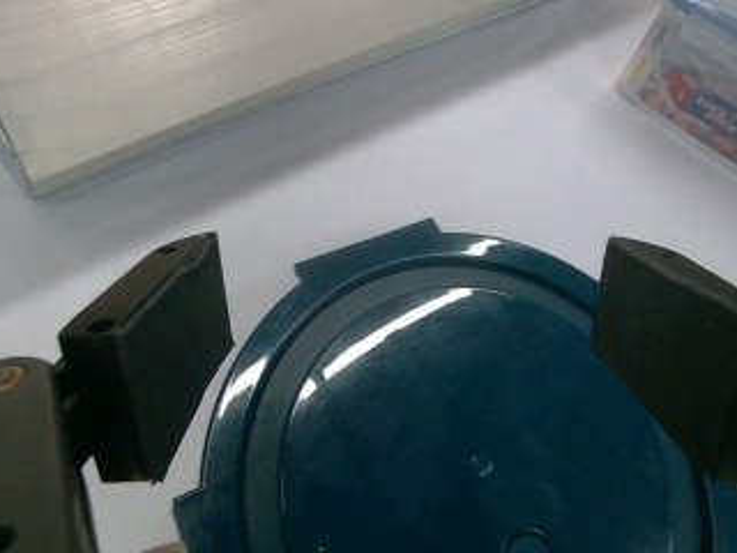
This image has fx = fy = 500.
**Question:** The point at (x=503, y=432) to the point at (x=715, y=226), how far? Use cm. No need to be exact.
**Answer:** approximately 21 cm

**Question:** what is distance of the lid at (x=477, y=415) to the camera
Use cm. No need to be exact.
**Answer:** approximately 14 cm

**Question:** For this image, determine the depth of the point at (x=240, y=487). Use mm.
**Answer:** approximately 129 mm

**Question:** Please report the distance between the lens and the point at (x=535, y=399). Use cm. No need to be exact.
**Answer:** approximately 14 cm

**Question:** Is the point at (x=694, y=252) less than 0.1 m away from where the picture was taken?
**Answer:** no

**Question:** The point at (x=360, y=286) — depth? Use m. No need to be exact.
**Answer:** approximately 0.16 m

